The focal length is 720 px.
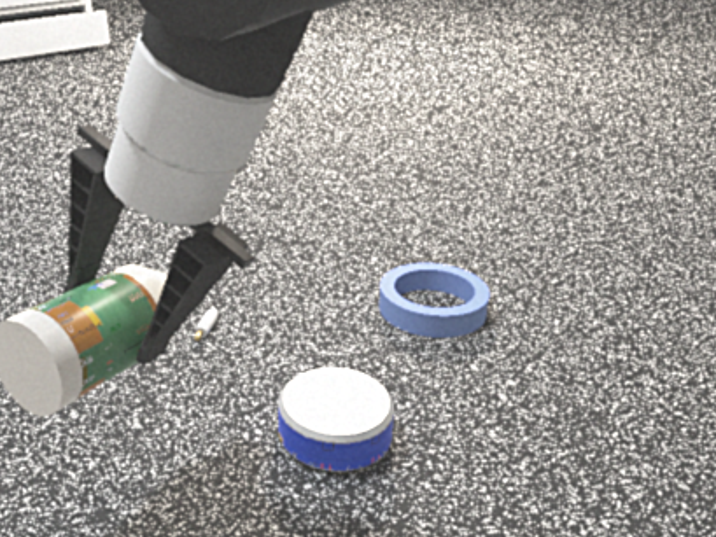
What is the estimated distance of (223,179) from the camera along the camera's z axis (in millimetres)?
350

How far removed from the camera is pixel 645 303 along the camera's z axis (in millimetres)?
755

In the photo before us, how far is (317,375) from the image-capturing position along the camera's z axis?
1.832ft

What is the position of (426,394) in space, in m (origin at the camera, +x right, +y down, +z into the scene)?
(0.053, 0.104, 0.604)

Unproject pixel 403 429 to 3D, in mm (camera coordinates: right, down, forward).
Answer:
(32, 124, 563)

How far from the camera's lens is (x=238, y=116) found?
320 mm

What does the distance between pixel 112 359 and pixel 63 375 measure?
36 millimetres

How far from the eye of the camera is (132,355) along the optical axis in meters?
0.406

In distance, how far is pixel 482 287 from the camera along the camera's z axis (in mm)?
718

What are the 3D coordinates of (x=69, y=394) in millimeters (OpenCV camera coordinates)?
(-156, 68, 365)

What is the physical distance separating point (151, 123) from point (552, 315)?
50.5cm

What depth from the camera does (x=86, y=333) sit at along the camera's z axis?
0.374m

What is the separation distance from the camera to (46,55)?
1.754 metres

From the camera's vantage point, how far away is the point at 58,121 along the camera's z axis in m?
1.248
